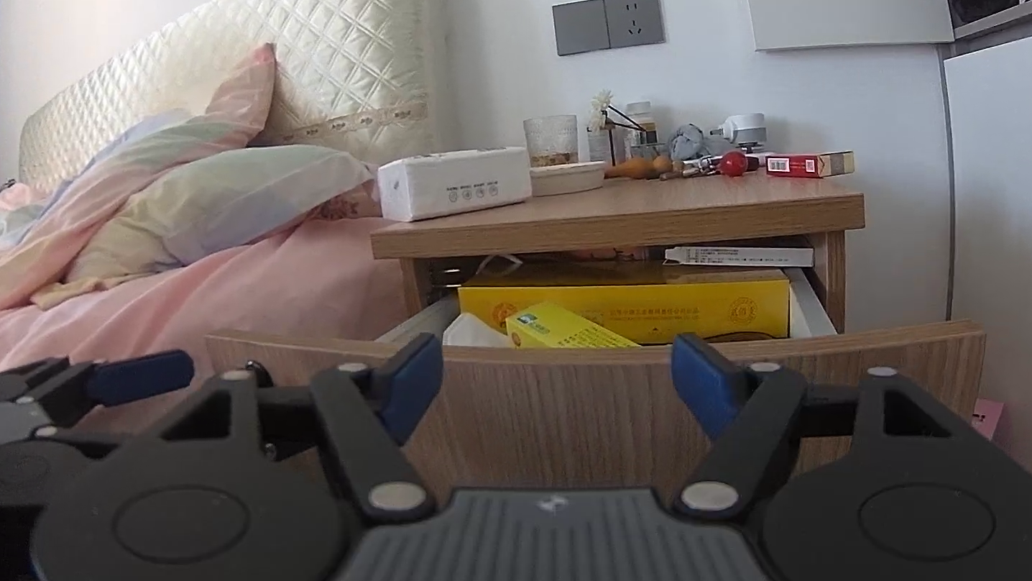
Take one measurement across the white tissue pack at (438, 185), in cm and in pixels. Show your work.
True size ≈ 15.4 cm
Opposite edges: (379, 193), (529, 173)
Size in the image = √((529 - 379)² + (193 - 173)²) = 151 px
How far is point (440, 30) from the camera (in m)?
0.84
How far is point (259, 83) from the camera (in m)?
0.78
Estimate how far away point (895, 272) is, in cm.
74.9
